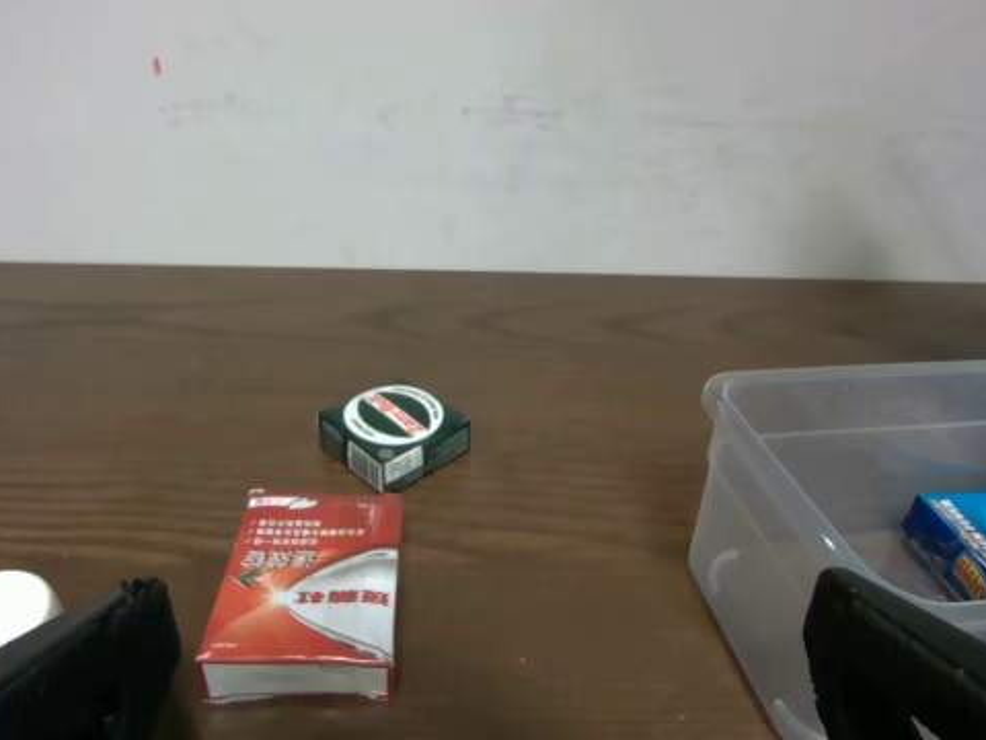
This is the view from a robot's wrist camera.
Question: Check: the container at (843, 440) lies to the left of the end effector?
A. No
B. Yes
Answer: A

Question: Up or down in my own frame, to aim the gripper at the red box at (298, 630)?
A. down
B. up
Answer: A

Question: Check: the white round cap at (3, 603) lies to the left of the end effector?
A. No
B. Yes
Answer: B

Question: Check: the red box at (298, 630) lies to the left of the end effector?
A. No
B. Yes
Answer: B

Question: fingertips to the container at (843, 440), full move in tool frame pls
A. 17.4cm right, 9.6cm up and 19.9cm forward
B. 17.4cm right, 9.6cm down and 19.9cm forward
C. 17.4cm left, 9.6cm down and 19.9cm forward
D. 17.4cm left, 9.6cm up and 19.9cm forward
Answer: B

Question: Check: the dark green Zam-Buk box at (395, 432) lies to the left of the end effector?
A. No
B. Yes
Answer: B

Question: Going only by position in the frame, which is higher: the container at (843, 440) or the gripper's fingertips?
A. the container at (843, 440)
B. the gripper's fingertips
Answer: A

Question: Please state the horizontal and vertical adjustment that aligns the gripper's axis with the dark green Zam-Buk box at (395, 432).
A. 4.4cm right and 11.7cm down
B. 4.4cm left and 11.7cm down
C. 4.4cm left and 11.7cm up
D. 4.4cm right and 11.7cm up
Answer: B

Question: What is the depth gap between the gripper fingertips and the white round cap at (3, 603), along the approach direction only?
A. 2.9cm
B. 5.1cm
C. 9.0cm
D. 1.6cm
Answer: B

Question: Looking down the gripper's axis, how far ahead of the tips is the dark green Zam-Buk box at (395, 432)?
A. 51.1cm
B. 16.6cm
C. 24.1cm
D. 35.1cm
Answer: C

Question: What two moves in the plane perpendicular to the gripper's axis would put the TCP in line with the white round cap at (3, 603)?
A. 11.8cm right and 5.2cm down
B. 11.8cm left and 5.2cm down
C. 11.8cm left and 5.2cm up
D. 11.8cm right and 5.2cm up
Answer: B

